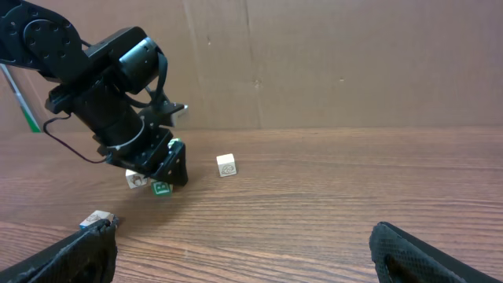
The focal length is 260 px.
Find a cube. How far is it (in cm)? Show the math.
Location: (225, 162)
Endpoints: (224, 154), (229, 175)
Size in the image = sqrt((229 - 224)^2 + (175 - 154)^2) = 22 px
Physical size ≈ 3.9 cm
Depth = focal length * physical size / size in the image = 260 * 3.9 / 22 = 46.1 cm
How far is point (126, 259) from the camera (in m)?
0.325
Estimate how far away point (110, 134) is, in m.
0.318
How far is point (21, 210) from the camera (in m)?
0.456
